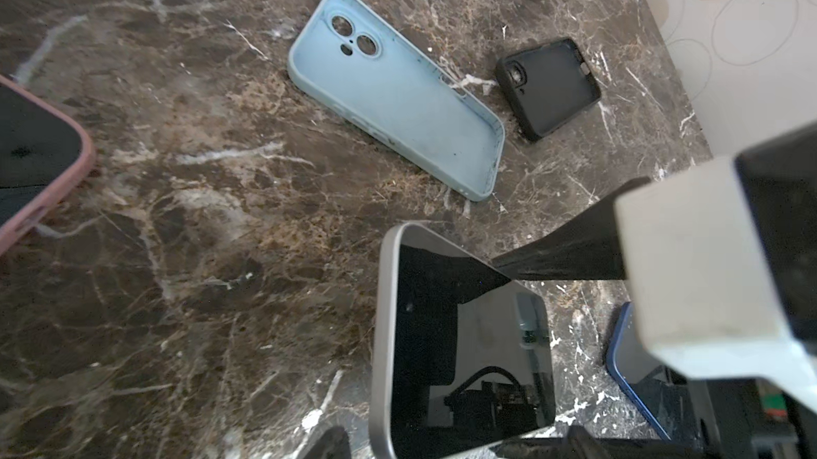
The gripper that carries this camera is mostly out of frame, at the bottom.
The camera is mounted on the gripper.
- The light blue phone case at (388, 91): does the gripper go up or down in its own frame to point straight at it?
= up
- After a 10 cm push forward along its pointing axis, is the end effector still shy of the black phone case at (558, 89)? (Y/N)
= Y
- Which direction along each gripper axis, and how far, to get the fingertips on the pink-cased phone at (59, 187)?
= left 14.7 cm; up 4.8 cm; forward 6.7 cm
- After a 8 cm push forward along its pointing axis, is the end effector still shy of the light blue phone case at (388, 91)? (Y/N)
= Y
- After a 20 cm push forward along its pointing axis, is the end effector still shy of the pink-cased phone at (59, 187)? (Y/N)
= N
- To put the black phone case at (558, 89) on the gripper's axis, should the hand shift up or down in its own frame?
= up
